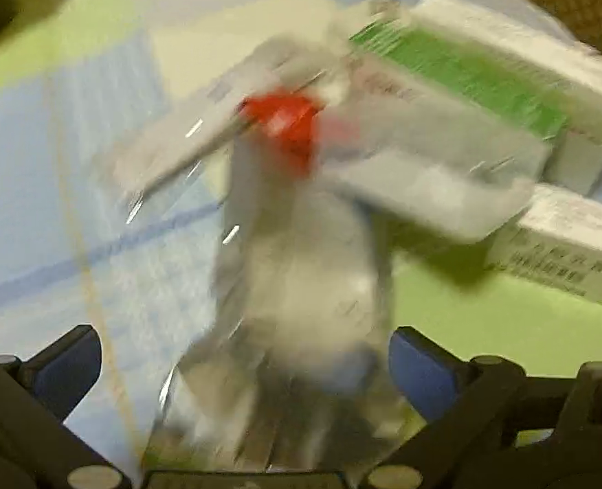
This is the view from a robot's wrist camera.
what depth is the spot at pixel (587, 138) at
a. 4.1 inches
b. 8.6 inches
b
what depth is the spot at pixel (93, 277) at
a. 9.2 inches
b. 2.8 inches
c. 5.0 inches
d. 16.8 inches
a
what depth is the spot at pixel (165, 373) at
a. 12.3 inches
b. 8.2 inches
b
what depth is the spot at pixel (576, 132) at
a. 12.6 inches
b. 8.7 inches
b
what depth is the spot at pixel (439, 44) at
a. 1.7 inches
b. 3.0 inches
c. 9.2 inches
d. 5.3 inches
c
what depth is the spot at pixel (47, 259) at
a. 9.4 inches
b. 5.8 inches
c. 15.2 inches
a
